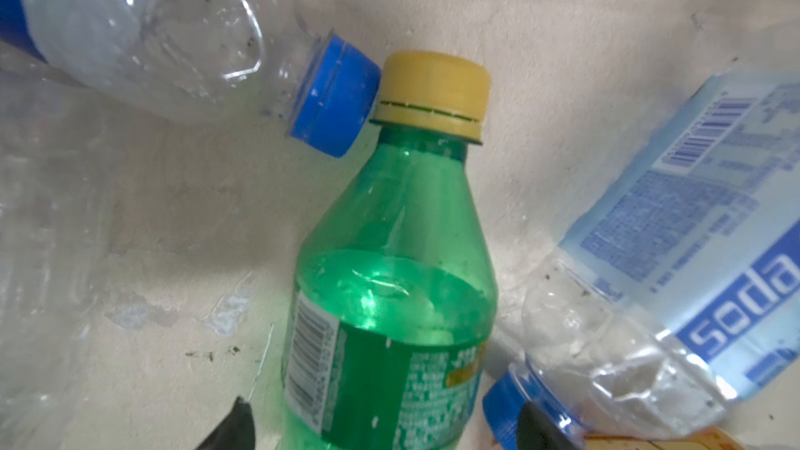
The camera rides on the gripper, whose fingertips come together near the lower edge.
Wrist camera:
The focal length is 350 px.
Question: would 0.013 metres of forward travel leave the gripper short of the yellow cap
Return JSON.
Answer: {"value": true}

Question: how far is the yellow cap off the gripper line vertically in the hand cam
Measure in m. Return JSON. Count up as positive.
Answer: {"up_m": 0.08}

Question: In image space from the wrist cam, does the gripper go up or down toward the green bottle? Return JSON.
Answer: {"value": "up"}

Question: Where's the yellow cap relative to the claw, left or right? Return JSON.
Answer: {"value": "right"}

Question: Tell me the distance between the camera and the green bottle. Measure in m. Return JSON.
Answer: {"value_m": 0.08}

